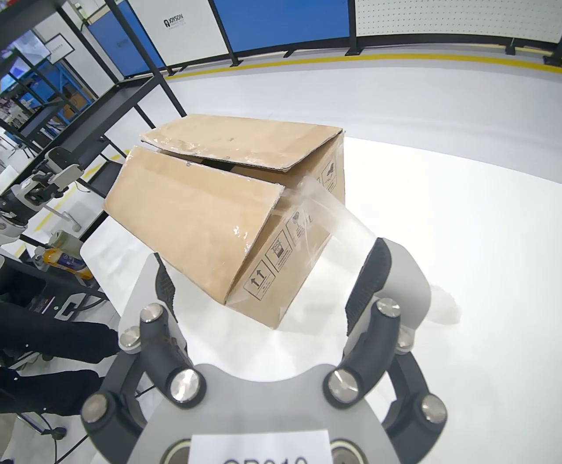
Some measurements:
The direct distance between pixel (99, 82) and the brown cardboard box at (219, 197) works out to thirteen feet.
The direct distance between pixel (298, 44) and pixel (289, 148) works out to nine feet.
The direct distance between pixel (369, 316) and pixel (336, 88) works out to seven feet.
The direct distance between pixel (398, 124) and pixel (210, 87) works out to seven feet.
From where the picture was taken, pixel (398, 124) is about four feet away.
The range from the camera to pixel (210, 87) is eight feet.
